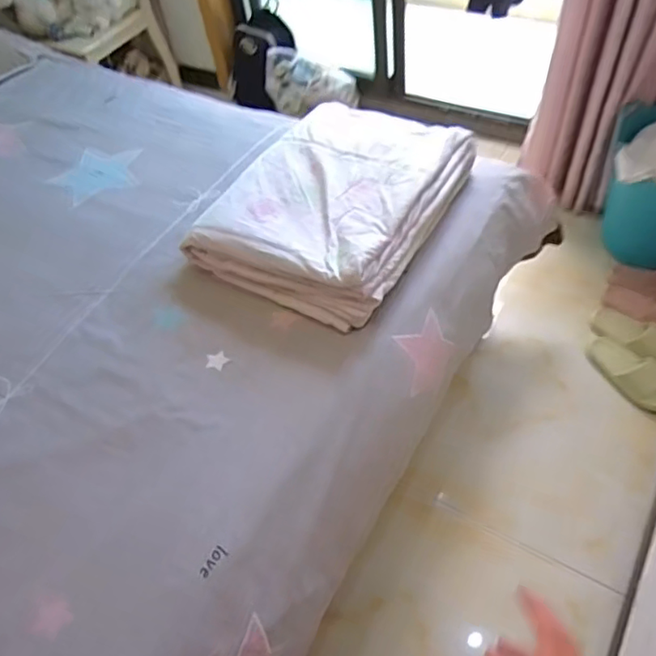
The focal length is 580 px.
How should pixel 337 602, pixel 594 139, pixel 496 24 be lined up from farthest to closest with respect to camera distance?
pixel 496 24 > pixel 594 139 > pixel 337 602

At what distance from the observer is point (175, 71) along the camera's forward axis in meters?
2.341

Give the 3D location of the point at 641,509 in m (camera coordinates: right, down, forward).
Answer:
(0.691, 0.399, 1.274)

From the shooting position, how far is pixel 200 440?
983 millimetres

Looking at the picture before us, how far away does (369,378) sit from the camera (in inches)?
39.80

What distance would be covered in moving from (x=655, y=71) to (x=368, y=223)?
3.089ft

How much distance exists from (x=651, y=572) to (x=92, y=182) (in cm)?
149.5

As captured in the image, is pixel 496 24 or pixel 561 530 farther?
pixel 496 24

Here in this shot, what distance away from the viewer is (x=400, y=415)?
3.451ft

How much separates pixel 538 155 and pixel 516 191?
1.825 ft

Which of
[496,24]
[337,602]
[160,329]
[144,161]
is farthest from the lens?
[496,24]

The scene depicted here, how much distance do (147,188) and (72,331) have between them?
1.600 ft

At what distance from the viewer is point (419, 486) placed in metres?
1.433

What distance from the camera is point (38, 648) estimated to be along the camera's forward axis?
2.615 ft

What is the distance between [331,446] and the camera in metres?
0.961

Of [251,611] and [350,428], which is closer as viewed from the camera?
[251,611]

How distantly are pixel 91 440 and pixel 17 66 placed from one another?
1345 mm

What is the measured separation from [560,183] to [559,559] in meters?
1.099

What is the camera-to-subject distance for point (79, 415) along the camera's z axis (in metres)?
1.041

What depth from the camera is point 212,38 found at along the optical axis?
2.204 m

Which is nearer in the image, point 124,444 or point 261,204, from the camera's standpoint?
point 124,444

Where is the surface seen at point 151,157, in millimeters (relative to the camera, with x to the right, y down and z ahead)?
(-457, -440, 1493)

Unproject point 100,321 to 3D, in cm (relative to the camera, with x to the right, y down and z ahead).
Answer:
(-45.3, -1.2, 115.2)
